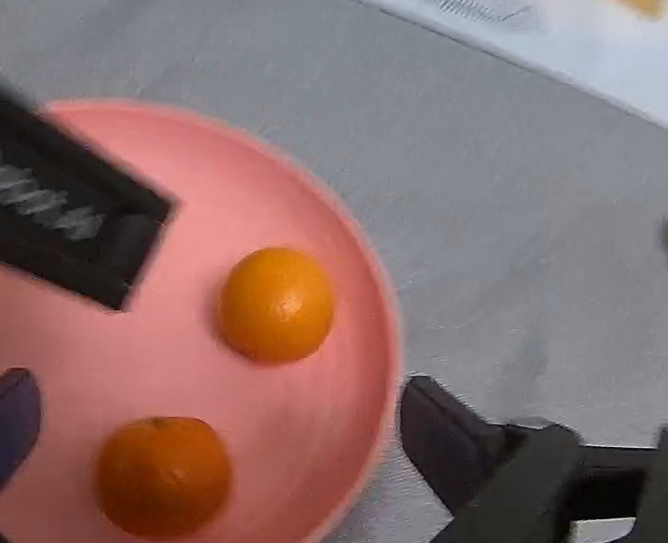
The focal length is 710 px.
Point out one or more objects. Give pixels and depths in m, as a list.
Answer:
- pink plate (324, 227): 0.263 m

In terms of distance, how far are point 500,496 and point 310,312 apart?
15.0 cm

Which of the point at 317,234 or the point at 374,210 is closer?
the point at 317,234

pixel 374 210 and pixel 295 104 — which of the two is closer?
pixel 374 210

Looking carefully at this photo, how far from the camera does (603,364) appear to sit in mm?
280

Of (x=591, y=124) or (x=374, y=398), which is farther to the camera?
(x=591, y=124)

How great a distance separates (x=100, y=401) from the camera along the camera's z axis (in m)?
0.217

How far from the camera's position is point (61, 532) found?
7.41 inches

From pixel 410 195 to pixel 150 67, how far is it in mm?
140

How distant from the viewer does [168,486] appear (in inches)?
7.15

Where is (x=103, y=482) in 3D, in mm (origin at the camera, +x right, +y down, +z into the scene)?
(-63, 60, 186)

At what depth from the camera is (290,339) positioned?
8.87 inches

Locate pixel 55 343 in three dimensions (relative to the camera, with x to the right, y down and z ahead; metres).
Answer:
(-0.093, 0.025, 0.226)

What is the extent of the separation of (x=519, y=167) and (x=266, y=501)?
0.705ft

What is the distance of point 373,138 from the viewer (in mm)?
336

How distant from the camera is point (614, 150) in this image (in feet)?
1.217

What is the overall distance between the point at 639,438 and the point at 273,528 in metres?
0.152

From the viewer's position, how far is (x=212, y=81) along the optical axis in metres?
0.335
